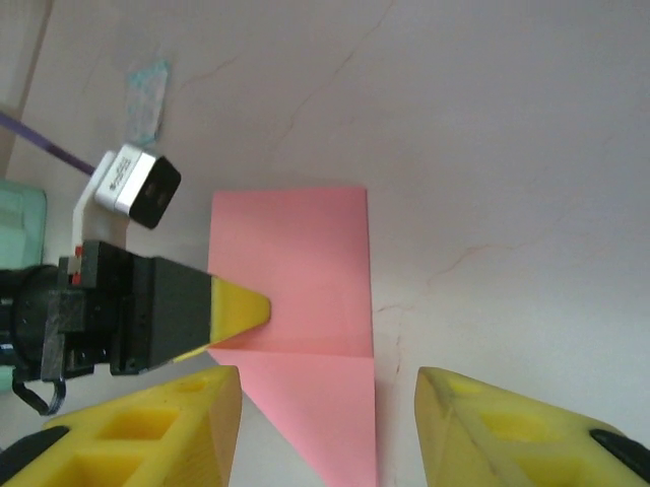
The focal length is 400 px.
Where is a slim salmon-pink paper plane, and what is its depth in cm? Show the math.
Position in the image: (295, 246)
Opposite edges: (286, 191), (295, 448)
Size in the image = √((295 - 286)² + (448 - 191)²) = 257 px
Actual size ≈ 15.8 cm
Distance = focal length × actual size / size in the image = 400 × 15.8 / 257 = 24.6 cm
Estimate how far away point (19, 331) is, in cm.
20.4
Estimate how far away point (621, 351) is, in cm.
17.0
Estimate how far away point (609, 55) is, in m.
0.195
